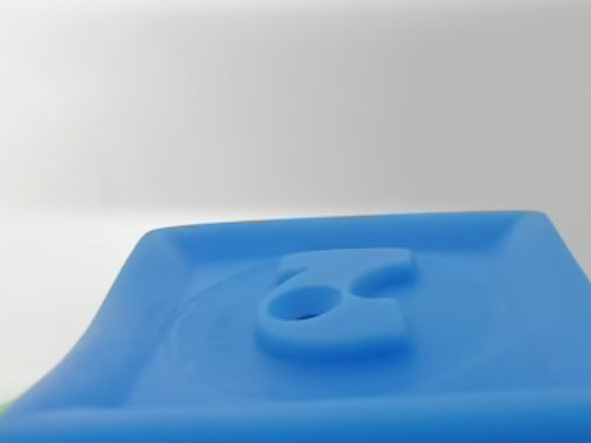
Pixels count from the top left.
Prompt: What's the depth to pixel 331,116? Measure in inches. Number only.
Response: 7.6

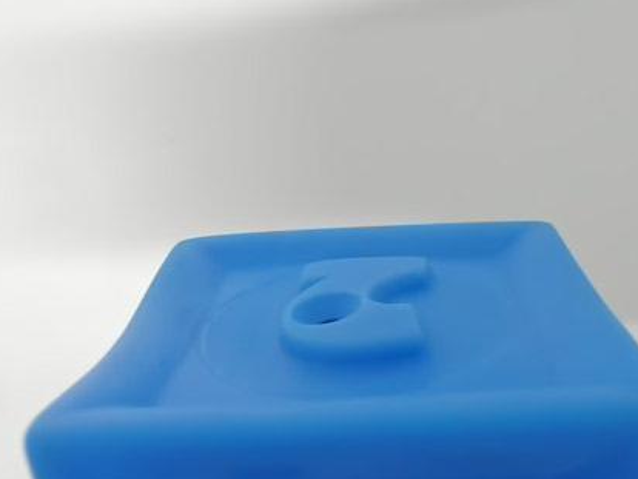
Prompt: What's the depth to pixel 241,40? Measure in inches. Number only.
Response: 6.3

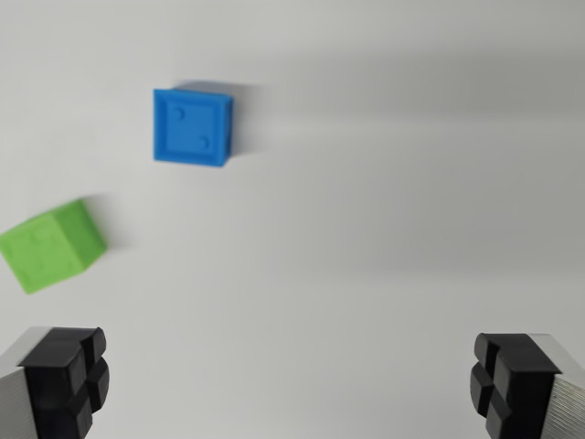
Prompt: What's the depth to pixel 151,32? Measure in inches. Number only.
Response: 15.1

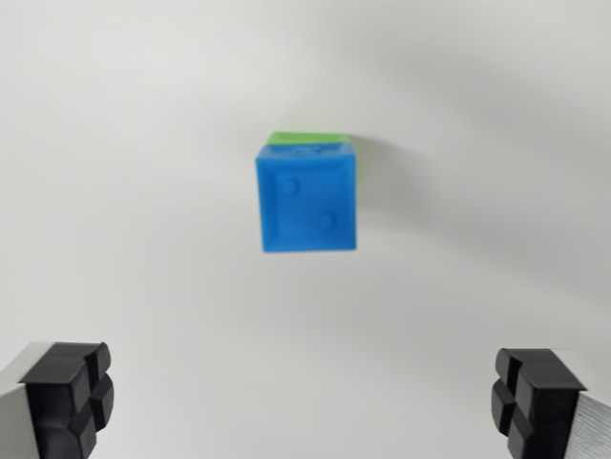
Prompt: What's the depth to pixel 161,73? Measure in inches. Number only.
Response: 13.6

